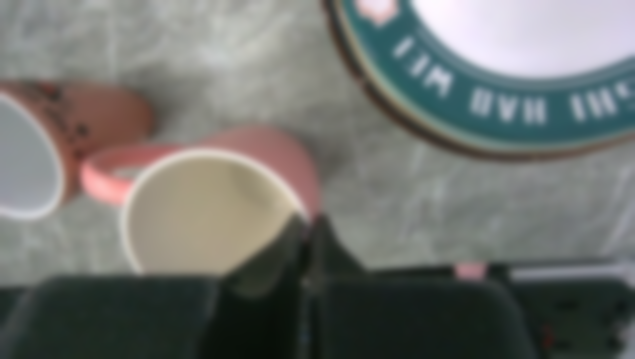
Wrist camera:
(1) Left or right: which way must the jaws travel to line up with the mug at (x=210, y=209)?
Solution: left
